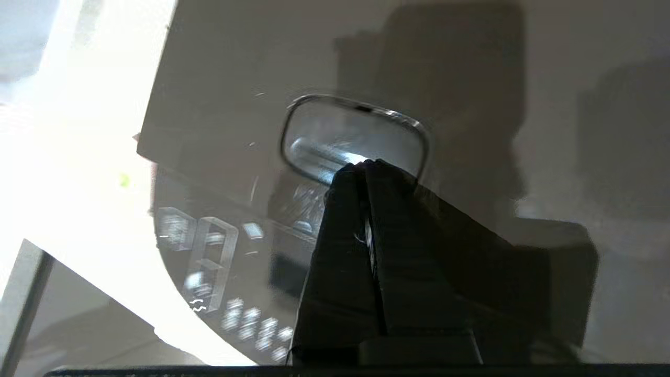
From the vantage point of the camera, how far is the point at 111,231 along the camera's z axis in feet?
1.512

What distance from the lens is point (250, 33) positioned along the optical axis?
0.539 ft

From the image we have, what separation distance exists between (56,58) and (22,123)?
4.10 inches

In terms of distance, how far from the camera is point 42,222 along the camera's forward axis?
1.677 ft

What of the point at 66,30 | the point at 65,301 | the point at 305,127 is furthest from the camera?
the point at 65,301

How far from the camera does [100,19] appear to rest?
506mm

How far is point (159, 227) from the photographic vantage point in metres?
0.185

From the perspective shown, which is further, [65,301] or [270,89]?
[65,301]

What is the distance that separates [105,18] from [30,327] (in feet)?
1.781

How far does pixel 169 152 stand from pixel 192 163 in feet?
0.057

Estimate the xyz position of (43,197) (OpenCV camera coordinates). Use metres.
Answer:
(-0.444, 0.012, 0.516)

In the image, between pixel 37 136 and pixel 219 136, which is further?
pixel 37 136

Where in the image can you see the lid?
[367, 63]

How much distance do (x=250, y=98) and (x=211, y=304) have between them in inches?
4.08

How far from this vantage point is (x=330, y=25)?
0.148 meters

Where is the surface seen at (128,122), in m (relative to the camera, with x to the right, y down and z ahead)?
(-0.287, -0.095, 0.471)

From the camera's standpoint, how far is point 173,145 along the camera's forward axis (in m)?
0.181

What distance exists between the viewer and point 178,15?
0.181 metres
